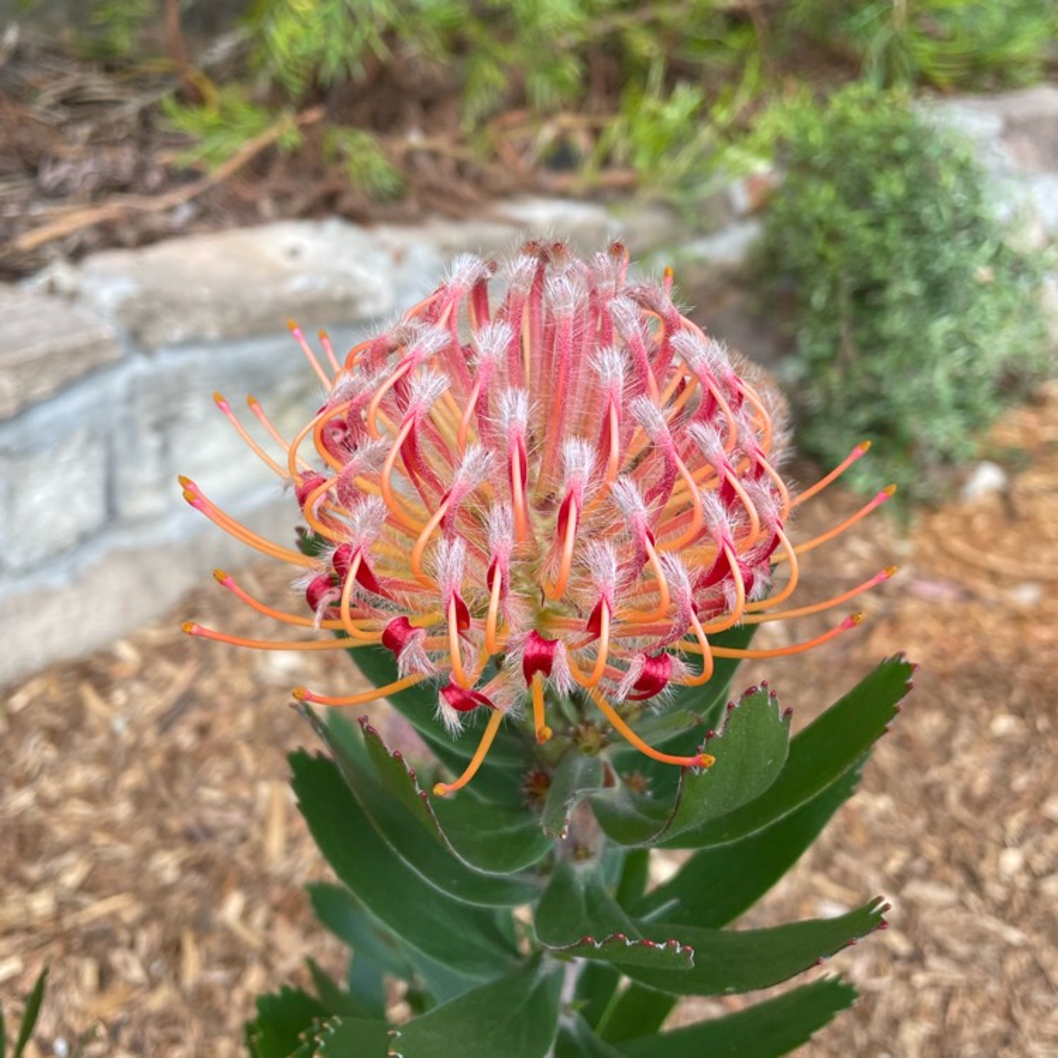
Operator: What would a ruler say the pincushion flower is, lengthwise? Roughly is fine.
Robot: 111 mm.
Operator: From where this photo was taken, how far away is the green leaf with red edge at pixel (755, 952)? Roughly is fine.
Robot: 265 mm.
